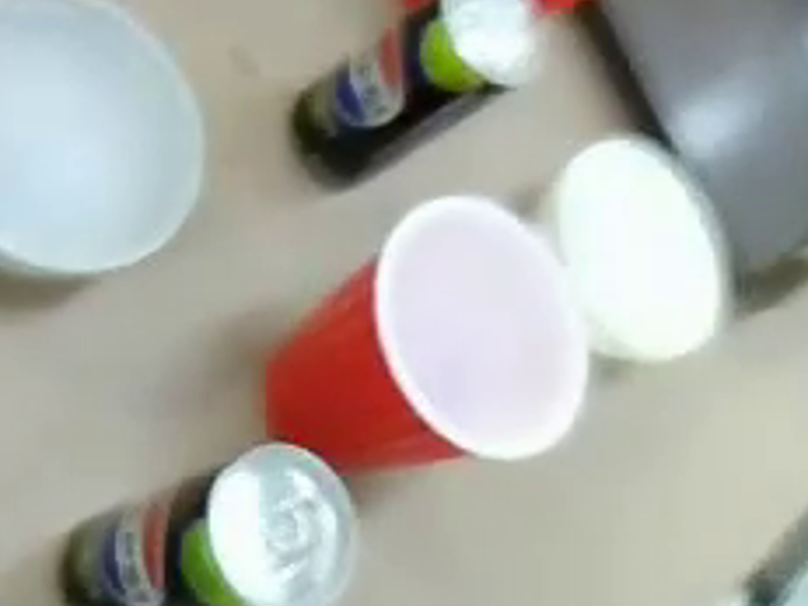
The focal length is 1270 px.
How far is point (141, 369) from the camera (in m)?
0.479
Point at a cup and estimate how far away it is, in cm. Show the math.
Location: (442, 352)
Opposite edges: (290, 342), (583, 322)
Apparent size = sqrt((583 - 290)^2 + (342 - 322)^2) = 294 px
Actual size: about 11.3 cm
Distance from the camera = focal length * actual size / apparent size = 1270 * 11.3 / 294 = 48.8 cm
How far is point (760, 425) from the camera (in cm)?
73.6
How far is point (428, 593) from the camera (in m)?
0.541
